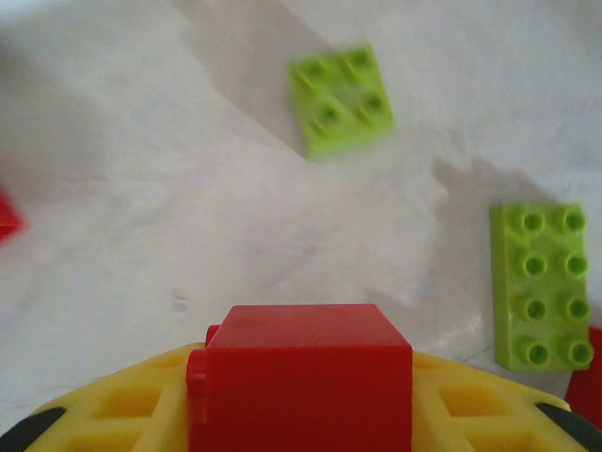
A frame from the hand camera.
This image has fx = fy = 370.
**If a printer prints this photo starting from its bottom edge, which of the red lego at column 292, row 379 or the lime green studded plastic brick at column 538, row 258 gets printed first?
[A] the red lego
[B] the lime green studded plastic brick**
A

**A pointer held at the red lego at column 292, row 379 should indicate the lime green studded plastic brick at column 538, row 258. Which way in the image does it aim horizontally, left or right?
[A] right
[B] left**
A

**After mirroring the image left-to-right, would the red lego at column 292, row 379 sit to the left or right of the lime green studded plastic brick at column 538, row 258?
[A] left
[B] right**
B

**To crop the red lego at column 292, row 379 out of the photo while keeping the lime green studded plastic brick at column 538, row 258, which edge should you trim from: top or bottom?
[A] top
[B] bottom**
B

